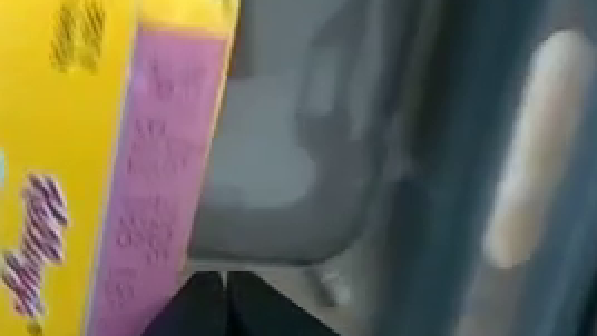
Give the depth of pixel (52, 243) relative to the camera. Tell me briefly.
Maybe 8.4 centimetres.
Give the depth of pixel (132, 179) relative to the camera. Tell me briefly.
Maybe 8.6 centimetres.
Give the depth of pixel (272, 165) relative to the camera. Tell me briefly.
Maybe 23.4 centimetres.
